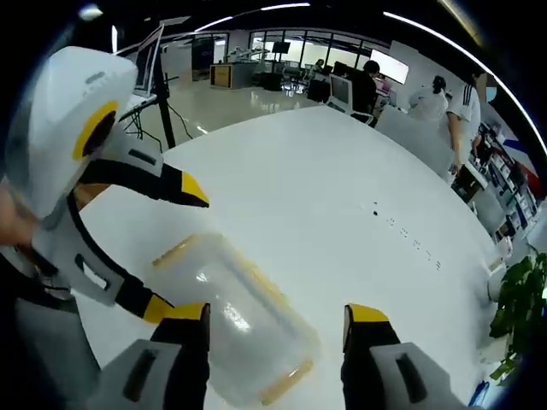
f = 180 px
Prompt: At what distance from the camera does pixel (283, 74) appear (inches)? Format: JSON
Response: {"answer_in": 142.7}

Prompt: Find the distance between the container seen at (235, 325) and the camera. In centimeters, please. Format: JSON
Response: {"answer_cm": 19.7}

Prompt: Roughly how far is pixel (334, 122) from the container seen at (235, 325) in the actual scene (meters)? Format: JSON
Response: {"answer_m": 0.783}

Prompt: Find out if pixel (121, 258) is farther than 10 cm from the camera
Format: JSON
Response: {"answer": true}

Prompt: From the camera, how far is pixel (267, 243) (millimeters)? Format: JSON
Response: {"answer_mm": 276}

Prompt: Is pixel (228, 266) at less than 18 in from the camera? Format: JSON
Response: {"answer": true}

